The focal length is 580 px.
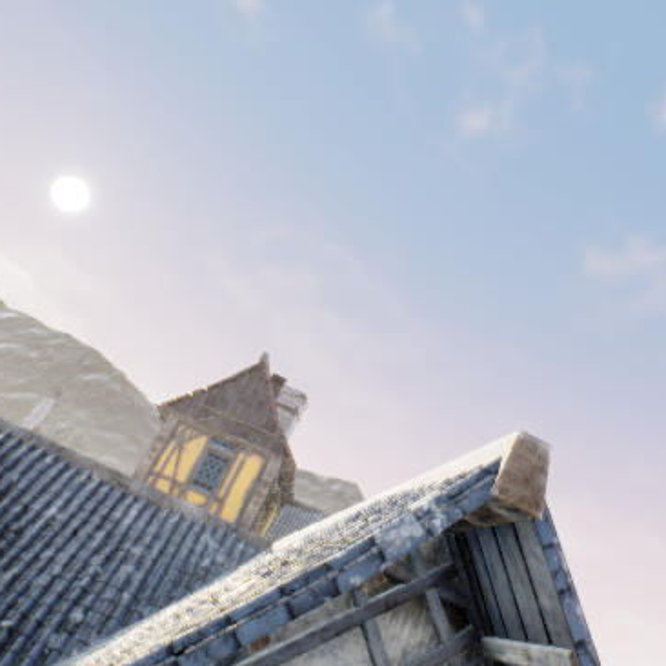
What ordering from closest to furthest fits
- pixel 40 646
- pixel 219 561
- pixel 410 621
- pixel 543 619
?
pixel 543 619
pixel 410 621
pixel 40 646
pixel 219 561

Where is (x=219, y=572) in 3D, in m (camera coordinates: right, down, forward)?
(-1.60, 3.52, 8.54)

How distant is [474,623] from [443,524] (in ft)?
3.42

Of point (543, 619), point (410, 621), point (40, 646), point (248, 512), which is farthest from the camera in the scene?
point (248, 512)

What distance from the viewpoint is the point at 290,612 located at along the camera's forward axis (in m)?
2.00

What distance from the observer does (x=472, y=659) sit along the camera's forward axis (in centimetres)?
287

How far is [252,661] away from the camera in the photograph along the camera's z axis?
2.64 metres

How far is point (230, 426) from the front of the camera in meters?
20.0

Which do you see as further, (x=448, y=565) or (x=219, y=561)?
(x=219, y=561)

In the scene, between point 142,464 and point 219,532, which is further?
point 142,464

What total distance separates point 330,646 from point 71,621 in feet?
18.8

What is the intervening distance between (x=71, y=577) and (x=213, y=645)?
22.1ft

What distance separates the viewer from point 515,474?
2368 millimetres

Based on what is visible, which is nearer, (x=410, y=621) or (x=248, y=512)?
(x=410, y=621)

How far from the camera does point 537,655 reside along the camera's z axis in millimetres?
2397

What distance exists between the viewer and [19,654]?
6.65 meters

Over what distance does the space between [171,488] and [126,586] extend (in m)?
11.4

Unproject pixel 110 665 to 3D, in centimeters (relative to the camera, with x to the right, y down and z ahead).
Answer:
(-86, 132, 235)

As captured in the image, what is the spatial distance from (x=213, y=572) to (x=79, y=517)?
204cm

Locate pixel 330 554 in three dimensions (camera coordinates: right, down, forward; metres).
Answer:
(0.00, 0.90, 2.33)

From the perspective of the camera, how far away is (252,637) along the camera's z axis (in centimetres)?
195

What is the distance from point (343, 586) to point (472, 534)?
105 cm

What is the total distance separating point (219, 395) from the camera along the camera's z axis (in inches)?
808
